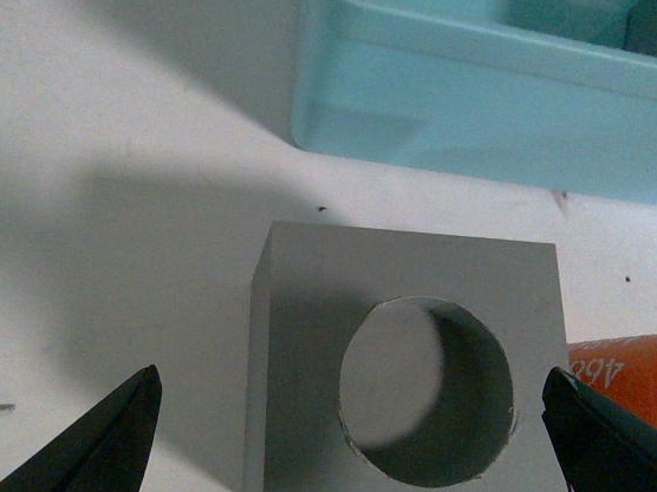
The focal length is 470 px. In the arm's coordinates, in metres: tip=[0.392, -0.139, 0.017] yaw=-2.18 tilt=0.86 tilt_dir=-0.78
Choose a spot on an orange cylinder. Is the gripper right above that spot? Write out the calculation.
Orange cylinder: at (632, 369)
Where the gripper would land: (317, 381)
Gap right in the picture ≈ 0.109 m
Gap up in the picture ≈ 0.008 m
Picture right, in the arm's axes = (cos(yaw), sin(yaw)) = (cos(-2.18), sin(-2.18)) = (-0.572, -0.820)
Picture up, in the arm's axes = (-sin(yaw), cos(yaw)) = (0.820, -0.572)
Move = gap right × picture right + gap up × picture up = 0.109 × (-0.572, -0.820) + 0.008 × (0.820, -0.572) = (-0.056, -0.094) m
Target = tip + move = (0.392, -0.139) + (-0.056, -0.094) = (0.336, -0.233) m
Length of the move = √((-0.056)² + (-0.094)²) = 0.109 m
Lined up (within 0.02 m)? 0.109 ≥ 0.02, so no
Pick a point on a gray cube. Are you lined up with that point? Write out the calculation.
Gray cube: at (474, 481)
Where the gripper would land: (317, 381)
Gap right in the picture ≈ 0.043 m
Gap up in the picture ≈ -0.025 m
Picture right, in the arm's axes = (cos(yaw), sin(yaw)) = (cos(-2.18), sin(-2.18)) = (-0.572, -0.820)
Picture up, in the arm's axes = (-sin(yaw), cos(yaw)) = (0.820, -0.572)
Move = gap right × picture right + gap up × picture up = 0.043 × (-0.572, -0.820) + (-0.025) × (0.820, -0.572) = (-0.045, -0.021) m
Target = tip + move = (0.392, -0.139) + (-0.045, -0.021) = (0.347, -0.160) m
Length of the move = √((-0.045)² + (-0.021)²) = 0.050 m
Lined up (within 0.02 m)? 0.050 ≥ 0.02, so no
